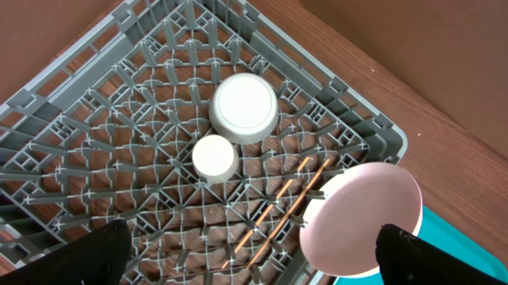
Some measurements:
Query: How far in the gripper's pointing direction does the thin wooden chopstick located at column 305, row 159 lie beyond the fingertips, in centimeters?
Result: 34.2
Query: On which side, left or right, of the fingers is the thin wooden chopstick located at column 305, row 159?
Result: right
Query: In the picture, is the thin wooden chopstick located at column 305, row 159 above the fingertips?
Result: yes
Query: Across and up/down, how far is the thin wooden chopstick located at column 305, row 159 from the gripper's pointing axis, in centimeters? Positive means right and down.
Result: 9.4, 16.4
